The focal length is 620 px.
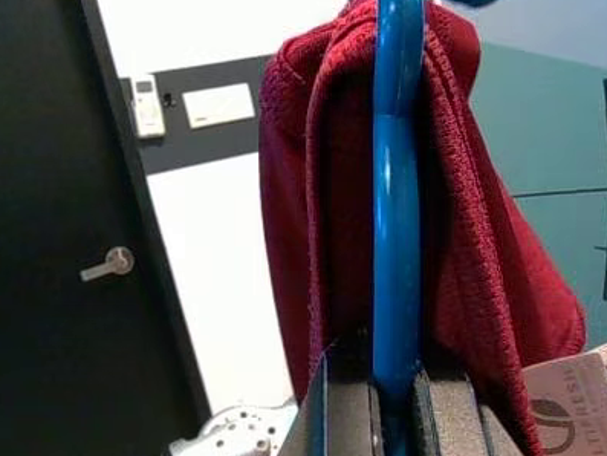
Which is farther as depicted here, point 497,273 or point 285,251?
point 285,251

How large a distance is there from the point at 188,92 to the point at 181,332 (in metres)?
0.499

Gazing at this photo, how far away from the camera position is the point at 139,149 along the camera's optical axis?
1.280 metres

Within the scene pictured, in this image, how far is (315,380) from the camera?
82 millimetres

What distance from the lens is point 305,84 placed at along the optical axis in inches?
4.10

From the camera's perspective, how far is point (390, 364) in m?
0.082

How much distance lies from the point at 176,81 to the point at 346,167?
1.265 m

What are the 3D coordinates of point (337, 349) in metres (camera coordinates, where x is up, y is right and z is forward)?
(-0.017, 0.005, 0.087)

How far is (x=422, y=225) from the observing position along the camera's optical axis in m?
0.092

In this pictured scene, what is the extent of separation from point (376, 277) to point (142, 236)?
1.129 m

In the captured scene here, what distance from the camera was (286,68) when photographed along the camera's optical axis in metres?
0.105

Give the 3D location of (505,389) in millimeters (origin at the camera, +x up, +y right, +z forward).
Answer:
(-24, 30, 88)

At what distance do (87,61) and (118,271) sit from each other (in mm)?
379

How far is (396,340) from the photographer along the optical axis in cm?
8.2

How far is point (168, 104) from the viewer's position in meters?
1.297

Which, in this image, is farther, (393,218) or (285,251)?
(285,251)

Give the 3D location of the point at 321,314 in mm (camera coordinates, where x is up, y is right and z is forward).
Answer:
(-14, 3, 99)

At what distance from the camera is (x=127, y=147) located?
1157mm

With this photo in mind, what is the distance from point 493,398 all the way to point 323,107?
0.166 feet

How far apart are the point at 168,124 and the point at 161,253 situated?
0.291m

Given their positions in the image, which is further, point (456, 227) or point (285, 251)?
point (285, 251)
